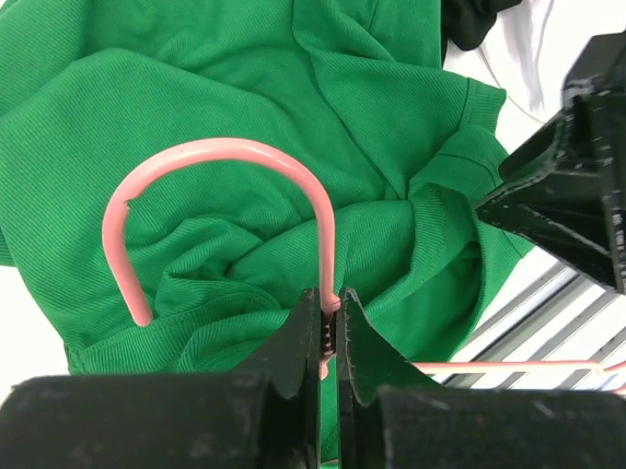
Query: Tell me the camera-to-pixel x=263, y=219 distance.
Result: about 245 millimeters
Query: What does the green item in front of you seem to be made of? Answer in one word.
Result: Fabric
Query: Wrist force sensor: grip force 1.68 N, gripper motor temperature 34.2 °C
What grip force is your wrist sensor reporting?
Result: 1.68 N
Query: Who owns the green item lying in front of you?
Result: Can't tell from the photo.
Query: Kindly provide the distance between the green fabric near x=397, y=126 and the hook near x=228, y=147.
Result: about 174 millimeters
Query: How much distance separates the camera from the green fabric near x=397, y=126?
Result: about 255 millimeters
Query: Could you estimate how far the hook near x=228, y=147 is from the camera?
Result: about 101 millimeters
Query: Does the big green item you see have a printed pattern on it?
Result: No, it looks plain, with only folds, seams and a fine ribbed texture.
